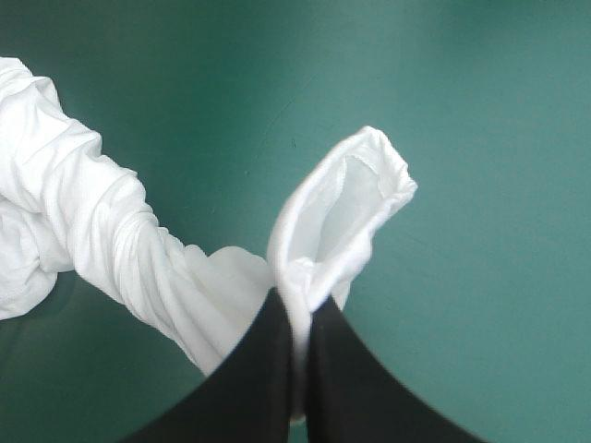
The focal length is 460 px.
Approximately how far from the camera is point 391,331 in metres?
0.351

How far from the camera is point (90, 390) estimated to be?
1.145ft

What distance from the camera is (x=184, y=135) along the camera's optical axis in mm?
394

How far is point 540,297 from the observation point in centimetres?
35.2

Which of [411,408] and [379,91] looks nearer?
[411,408]

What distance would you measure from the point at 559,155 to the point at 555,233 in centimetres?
6.5

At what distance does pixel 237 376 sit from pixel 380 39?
1.256ft

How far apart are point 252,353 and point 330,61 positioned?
35.6cm

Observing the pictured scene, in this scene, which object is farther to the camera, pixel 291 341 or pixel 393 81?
pixel 393 81

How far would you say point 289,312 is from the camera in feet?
0.336

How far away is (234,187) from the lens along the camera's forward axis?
0.381 metres

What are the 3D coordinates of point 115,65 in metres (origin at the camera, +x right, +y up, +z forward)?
(-0.160, 0.120, 0.411)

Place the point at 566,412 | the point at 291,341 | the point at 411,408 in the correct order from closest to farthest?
the point at 411,408 < the point at 291,341 < the point at 566,412

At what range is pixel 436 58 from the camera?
401mm

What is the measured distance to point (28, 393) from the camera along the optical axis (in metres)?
0.350

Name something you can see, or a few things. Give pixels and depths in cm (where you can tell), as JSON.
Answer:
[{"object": "point", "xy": [297, 308], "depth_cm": 10.4}, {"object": "twisted length", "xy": [102, 232]}]

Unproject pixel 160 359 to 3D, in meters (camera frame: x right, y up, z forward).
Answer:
(-0.103, -0.122, 0.352)

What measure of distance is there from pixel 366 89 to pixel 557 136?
162mm
